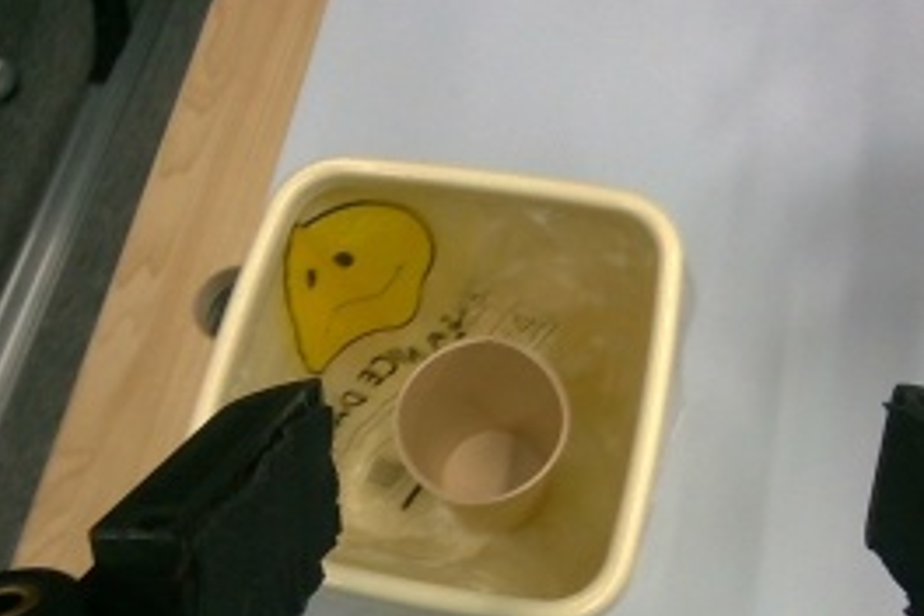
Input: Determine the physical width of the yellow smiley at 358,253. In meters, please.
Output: That'd be about 0.065 meters.
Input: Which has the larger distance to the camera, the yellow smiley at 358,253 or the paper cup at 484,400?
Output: The paper cup is more distant.
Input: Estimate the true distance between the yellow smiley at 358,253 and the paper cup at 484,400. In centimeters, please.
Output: Around 9.4 centimeters.
